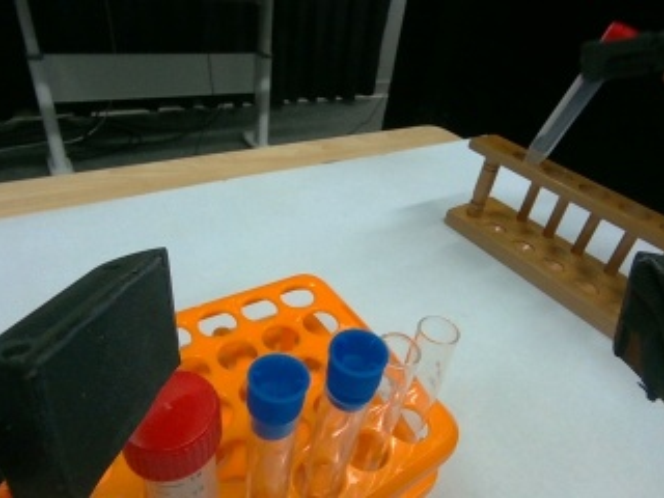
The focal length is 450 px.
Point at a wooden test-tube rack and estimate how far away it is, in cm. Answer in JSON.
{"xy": [584, 281], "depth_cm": 35.9}
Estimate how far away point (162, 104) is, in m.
2.05
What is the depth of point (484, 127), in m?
1.26
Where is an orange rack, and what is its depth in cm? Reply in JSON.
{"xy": [283, 316], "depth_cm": 22.9}
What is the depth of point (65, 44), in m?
1.58
